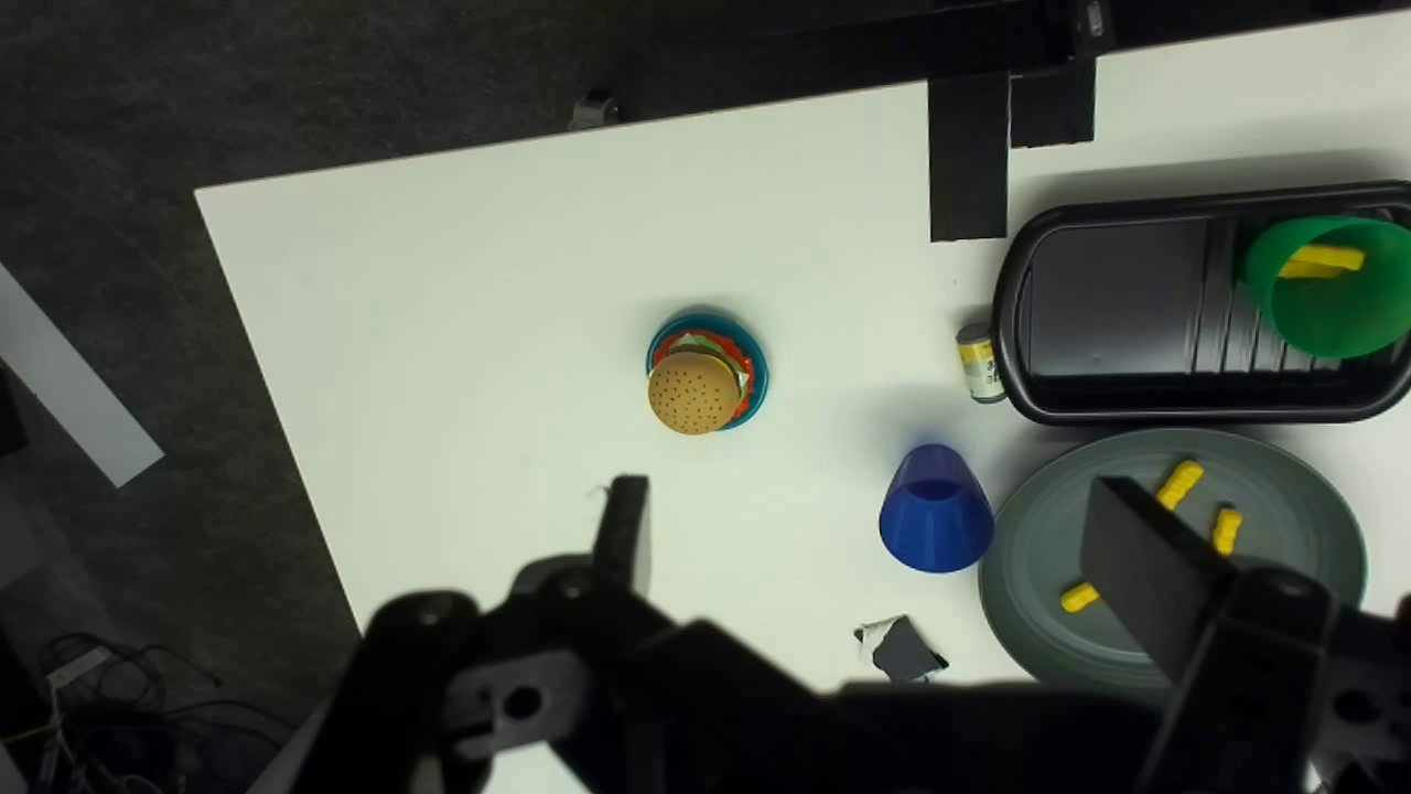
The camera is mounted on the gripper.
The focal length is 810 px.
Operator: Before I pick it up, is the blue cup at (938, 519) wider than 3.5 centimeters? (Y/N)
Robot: Y.
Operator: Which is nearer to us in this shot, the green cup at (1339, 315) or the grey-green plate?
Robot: The green cup.
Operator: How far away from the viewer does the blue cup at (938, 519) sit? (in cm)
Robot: Approx. 56.8 centimeters.
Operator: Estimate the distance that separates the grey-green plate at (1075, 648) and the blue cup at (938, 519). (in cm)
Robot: Approx. 20.5 centimeters.
